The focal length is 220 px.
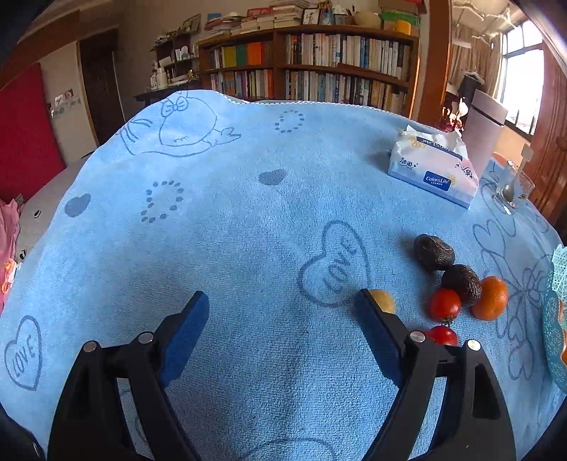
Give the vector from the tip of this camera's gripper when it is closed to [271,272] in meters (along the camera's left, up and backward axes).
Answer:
(0.007, 0.006, -0.029)

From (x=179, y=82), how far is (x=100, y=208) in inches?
74.76

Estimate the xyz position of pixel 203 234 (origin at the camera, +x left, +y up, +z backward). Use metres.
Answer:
(0.067, 0.000, -0.182)

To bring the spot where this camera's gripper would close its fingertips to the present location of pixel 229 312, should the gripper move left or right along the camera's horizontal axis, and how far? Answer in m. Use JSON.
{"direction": "left", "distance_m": 0.035}

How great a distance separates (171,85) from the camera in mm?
1418

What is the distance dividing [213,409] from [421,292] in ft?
0.560

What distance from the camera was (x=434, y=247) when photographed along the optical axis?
142 mm

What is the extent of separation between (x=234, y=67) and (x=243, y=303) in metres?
1.741

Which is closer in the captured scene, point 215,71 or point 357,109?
point 357,109

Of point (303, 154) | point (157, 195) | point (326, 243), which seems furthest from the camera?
point (303, 154)

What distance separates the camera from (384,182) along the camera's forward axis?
9.21 inches

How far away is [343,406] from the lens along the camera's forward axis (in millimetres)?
95

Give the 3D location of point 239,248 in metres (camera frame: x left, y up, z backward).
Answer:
(0.033, -0.011, -0.174)

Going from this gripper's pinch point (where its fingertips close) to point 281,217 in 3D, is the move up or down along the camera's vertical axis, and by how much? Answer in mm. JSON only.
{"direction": "up", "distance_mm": 50}

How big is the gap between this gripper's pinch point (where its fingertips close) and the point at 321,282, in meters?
0.038

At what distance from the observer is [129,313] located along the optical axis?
0.128 metres

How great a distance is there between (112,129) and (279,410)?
15.540 feet

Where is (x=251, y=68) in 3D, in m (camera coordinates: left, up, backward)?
(0.207, 1.164, -1.210)

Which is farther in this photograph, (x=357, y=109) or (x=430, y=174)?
(x=357, y=109)

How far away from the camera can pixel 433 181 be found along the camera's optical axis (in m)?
0.213

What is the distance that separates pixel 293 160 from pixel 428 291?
208 millimetres

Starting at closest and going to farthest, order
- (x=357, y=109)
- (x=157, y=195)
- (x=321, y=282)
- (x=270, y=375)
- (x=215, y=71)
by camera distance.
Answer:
(x=270, y=375), (x=321, y=282), (x=157, y=195), (x=357, y=109), (x=215, y=71)

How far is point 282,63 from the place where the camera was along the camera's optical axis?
1.064m

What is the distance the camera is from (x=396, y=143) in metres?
0.228

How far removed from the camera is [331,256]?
0.556 feet

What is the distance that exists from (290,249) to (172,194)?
0.462 feet

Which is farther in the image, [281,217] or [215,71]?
[215,71]
